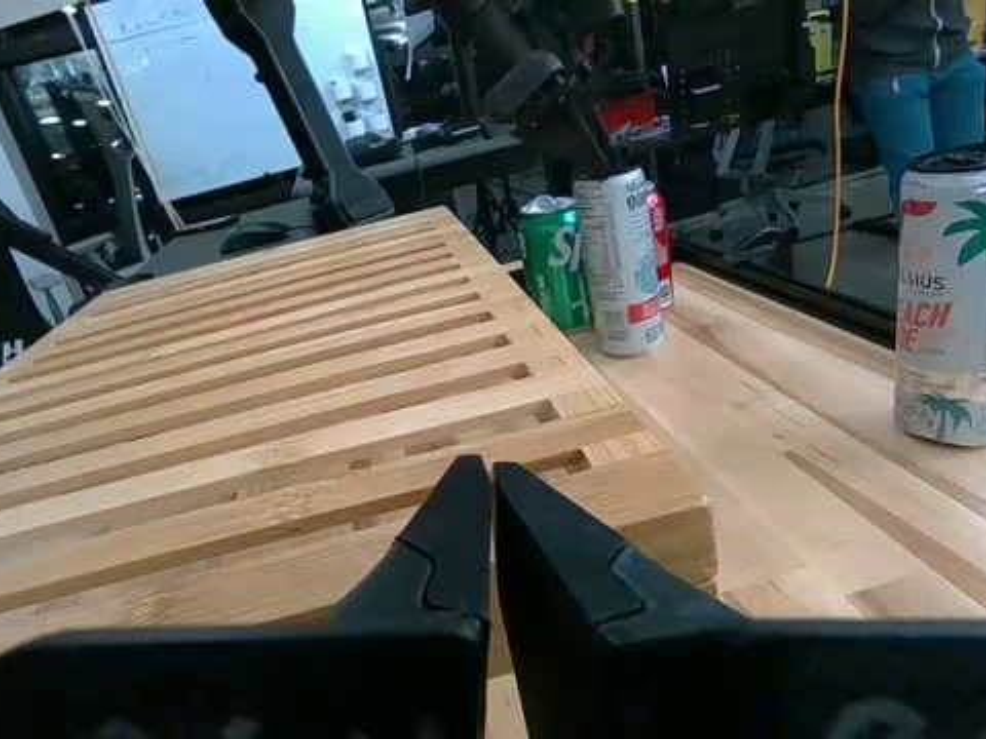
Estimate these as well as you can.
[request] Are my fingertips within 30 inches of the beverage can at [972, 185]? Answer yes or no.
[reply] yes
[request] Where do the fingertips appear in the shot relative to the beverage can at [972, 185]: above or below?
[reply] below
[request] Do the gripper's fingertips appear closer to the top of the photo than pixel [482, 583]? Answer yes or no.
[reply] yes
